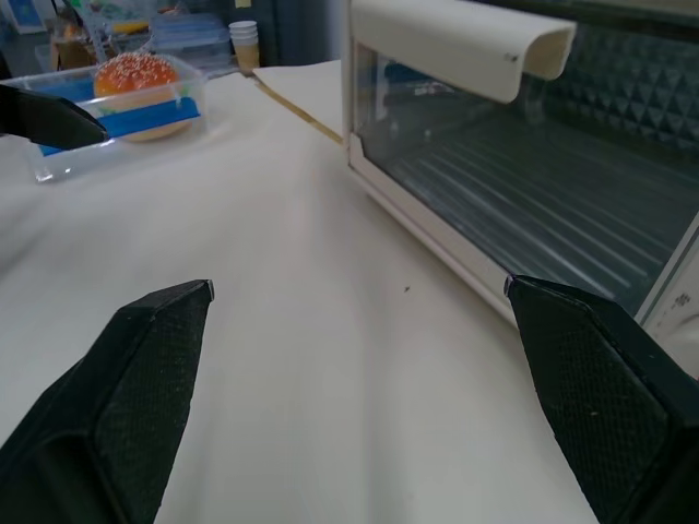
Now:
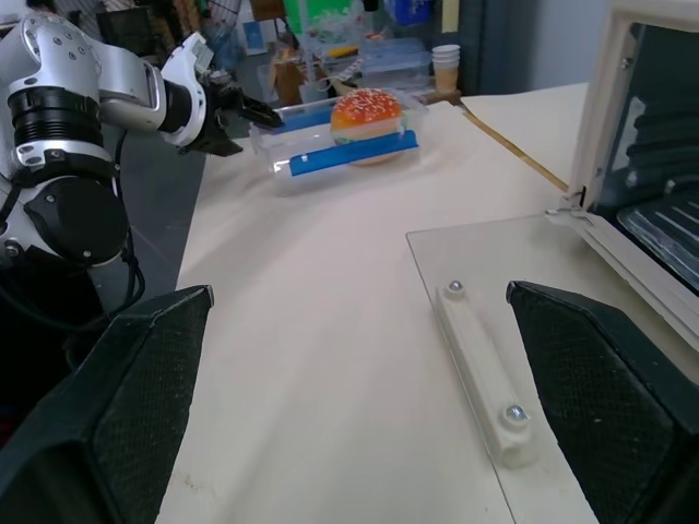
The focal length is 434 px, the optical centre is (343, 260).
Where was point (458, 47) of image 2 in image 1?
[254, 23]
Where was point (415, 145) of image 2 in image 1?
[197, 115]
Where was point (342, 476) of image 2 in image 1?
hidden
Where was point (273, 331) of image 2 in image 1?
[21, 340]
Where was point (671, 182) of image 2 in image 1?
[428, 132]
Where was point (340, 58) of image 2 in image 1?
[131, 35]
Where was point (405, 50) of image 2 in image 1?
[201, 26]
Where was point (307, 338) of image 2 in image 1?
[67, 340]
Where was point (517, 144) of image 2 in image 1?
[307, 111]
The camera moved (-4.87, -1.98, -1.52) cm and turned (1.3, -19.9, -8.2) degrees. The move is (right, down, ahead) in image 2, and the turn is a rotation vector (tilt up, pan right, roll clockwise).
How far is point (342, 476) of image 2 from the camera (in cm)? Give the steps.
Match in image 1: hidden, so can't triangulate
Estimated depth ~ 23.0 cm
